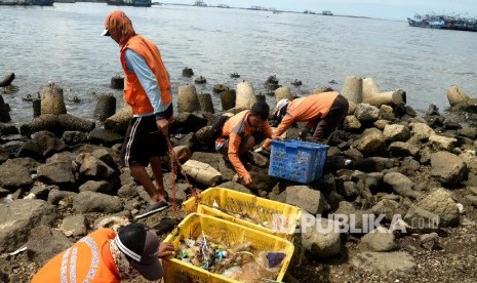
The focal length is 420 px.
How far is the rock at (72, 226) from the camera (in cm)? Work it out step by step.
Edge pixels: (59, 226), (88, 226)
True span ≈ 32.3 cm
Span in the image = 88 - 59 = 29 px
Depth = focal length * true span / span in the image = 420 * 32.3 / 29 = 467.8 cm
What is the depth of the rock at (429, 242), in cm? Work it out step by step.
Edge pixels: (419, 241), (439, 241)
True span ≈ 23.5 cm
Span in the image = 439 - 419 = 20 px
Depth = focal length * true span / span in the image = 420 * 23.5 / 20 = 493.5 cm
